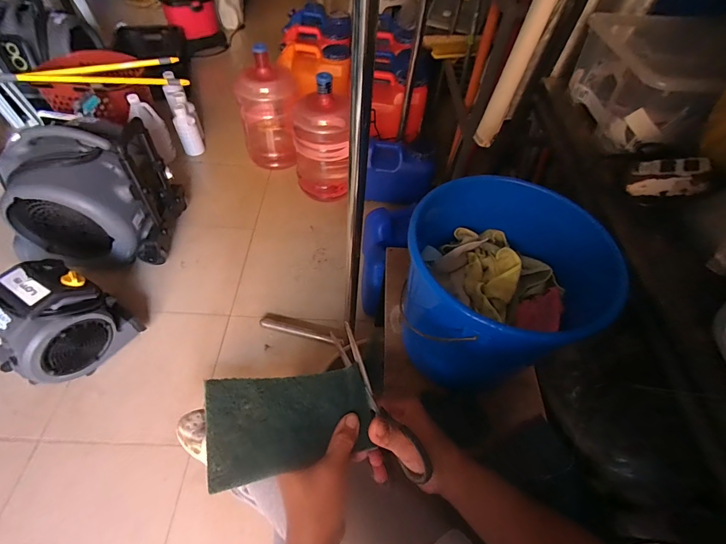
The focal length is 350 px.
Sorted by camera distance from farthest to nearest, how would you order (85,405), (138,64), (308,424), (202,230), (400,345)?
(138,64)
(202,230)
(85,405)
(400,345)
(308,424)

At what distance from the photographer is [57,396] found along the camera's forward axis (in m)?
1.00

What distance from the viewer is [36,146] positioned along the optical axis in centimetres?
102.9

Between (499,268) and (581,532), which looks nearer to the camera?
(581,532)

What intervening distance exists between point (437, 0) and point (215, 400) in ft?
6.45

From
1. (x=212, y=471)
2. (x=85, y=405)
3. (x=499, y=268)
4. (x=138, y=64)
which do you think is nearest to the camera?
(x=212, y=471)

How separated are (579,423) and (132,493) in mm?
1035

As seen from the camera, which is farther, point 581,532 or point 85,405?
point 85,405

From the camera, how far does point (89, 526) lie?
2.745ft

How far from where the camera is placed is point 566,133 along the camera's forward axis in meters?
0.68

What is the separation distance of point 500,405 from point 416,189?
3.143 feet

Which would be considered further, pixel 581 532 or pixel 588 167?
pixel 588 167

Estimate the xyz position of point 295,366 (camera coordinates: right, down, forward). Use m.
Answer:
(-0.216, 0.301, 1.128)

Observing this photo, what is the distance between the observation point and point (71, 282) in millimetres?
902

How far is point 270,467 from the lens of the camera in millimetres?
289

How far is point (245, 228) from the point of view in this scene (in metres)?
1.44

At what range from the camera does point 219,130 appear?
7.039 feet

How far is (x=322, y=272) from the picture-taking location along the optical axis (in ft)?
4.33

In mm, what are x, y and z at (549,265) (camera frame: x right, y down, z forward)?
(328, -12, 621)

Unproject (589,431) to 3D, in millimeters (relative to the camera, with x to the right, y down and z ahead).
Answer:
(427, 301, 665)

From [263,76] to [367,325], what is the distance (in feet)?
3.60

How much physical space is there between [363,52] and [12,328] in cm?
102.1

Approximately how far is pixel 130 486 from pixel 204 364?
0.34 m
